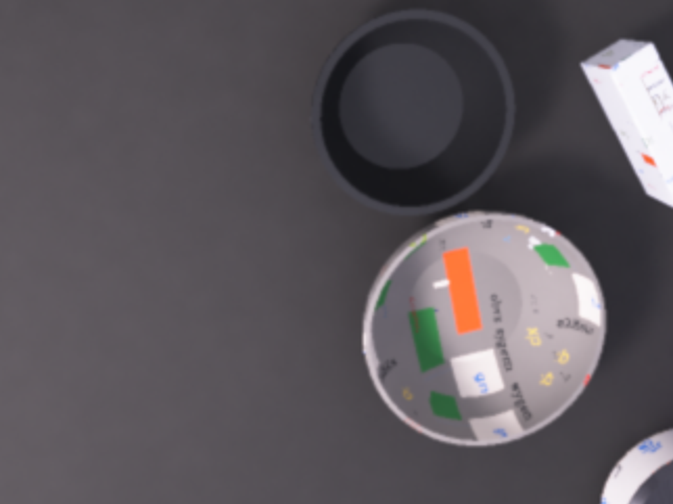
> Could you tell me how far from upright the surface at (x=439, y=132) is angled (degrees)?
89
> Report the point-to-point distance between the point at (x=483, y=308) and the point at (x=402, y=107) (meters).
0.107
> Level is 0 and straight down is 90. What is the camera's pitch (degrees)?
74
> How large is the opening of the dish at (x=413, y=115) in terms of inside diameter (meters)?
0.081
